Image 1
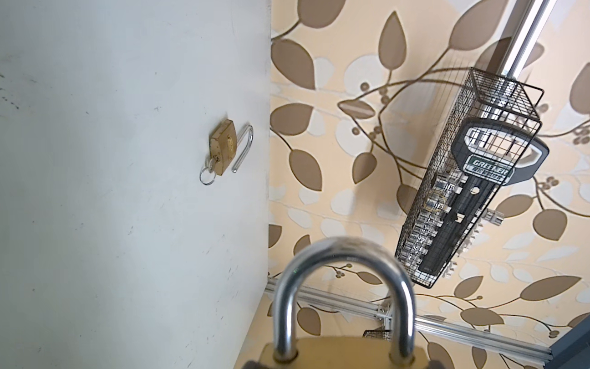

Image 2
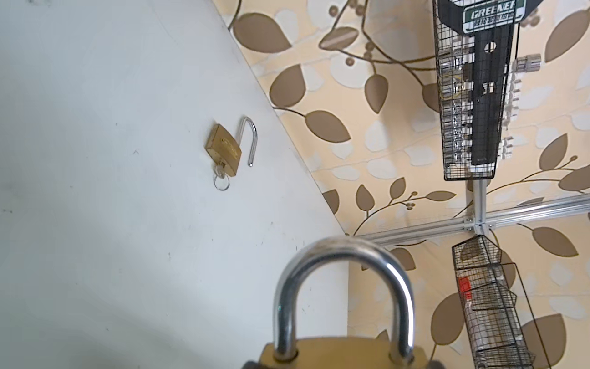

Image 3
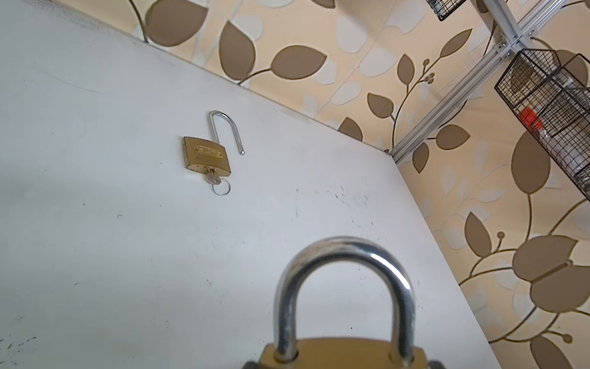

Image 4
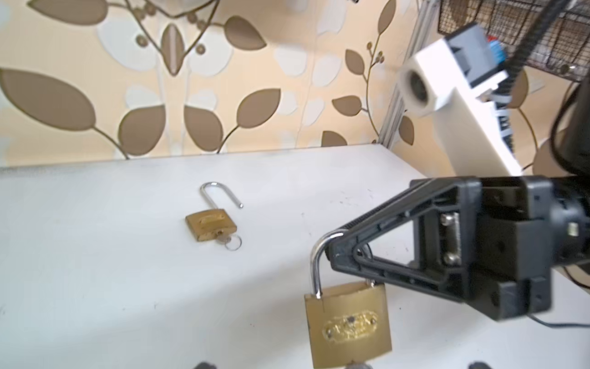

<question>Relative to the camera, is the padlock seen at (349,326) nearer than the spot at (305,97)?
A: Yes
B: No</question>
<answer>A</answer>
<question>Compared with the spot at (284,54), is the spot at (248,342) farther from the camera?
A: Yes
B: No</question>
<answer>B</answer>
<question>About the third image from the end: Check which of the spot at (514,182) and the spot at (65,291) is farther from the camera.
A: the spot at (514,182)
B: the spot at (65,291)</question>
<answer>A</answer>
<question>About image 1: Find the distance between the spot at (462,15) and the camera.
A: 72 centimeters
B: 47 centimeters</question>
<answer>B</answer>
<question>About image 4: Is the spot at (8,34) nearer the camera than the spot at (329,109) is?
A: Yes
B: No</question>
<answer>A</answer>
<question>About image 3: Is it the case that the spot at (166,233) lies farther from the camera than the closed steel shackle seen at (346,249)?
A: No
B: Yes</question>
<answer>B</answer>
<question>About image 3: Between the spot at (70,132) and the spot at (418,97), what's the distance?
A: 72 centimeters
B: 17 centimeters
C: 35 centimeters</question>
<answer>A</answer>
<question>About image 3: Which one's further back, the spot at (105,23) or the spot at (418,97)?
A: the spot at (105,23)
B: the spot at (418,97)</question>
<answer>B</answer>
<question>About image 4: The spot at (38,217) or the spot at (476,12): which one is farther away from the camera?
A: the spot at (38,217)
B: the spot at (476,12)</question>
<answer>B</answer>
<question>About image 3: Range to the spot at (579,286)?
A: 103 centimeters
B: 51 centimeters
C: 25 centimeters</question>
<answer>B</answer>
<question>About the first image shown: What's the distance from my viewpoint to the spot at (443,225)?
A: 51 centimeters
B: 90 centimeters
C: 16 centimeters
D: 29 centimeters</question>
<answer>A</answer>
